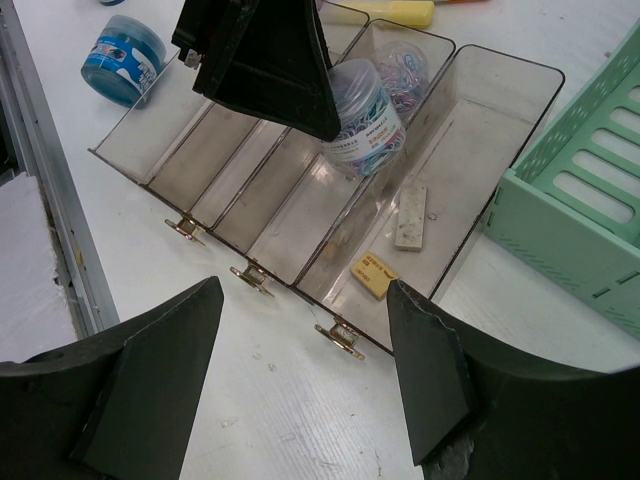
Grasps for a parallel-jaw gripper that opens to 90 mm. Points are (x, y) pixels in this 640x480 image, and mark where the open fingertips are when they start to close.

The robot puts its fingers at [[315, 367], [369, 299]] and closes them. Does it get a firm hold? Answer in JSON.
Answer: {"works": true}

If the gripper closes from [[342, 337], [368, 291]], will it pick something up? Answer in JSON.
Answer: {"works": false, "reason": "finger_hits_object"}

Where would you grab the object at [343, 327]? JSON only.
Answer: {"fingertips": [[336, 362], [366, 316]]}

